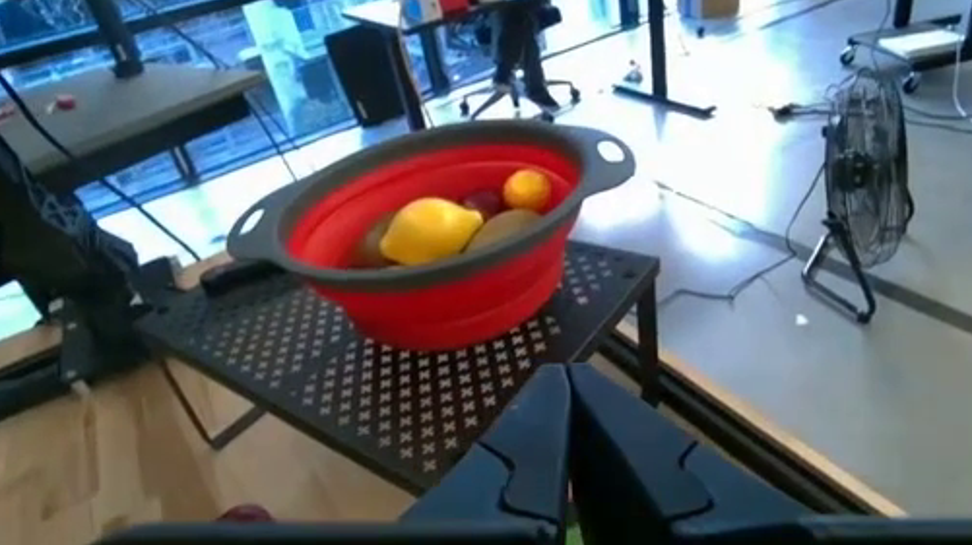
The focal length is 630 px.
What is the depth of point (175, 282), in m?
0.75
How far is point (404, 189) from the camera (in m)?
0.45
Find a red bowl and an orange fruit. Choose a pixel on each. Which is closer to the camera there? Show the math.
Red bowl: pixel (439, 305), depth ≈ 32.3 cm
Orange fruit: pixel (526, 189), depth ≈ 40.5 cm
Comparison: 32.3 < 40.5
Closer: red bowl
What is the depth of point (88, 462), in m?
0.55
